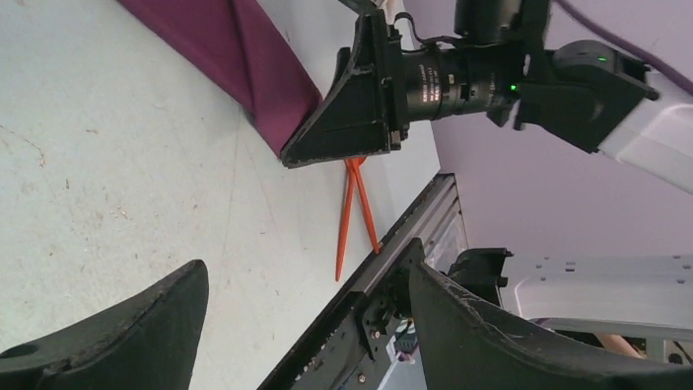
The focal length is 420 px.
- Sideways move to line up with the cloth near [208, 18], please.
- Left: 81 millimeters
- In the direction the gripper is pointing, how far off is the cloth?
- 256 millimeters
